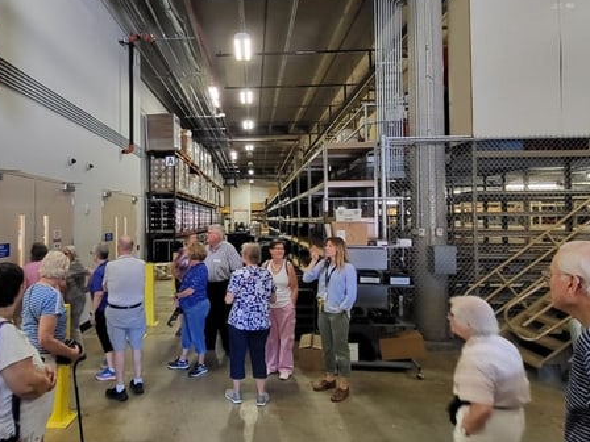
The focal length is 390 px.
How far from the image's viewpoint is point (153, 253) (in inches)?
380

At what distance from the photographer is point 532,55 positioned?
5484 mm

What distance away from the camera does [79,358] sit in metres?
2.72

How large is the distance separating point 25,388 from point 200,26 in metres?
7.65

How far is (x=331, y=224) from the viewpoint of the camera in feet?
16.6

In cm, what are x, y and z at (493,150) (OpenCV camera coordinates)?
(290, -103, 557)

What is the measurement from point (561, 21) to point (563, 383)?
4.92m

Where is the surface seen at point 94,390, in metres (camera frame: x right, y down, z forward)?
(-2.05, 1.74, 4.17)

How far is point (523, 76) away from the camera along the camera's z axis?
18.0 feet

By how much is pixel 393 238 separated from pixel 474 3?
3604mm

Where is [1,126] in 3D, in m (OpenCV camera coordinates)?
(-2.99, -0.97, 4.25)

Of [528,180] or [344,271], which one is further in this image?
[528,180]

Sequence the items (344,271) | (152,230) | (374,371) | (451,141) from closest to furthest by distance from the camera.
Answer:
1. (344,271)
2. (374,371)
3. (451,141)
4. (152,230)

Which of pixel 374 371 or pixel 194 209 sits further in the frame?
pixel 194 209

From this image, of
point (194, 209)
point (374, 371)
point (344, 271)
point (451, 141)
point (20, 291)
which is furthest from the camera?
point (194, 209)

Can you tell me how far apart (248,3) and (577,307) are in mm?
7825

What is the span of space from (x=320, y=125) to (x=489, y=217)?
9.80m

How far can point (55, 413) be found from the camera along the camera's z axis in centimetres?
345

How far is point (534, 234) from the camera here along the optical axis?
575 centimetres

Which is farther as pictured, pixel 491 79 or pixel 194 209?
pixel 194 209

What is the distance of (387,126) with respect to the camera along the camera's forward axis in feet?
19.3

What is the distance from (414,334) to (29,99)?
5.32m

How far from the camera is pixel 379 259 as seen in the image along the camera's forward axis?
4714mm
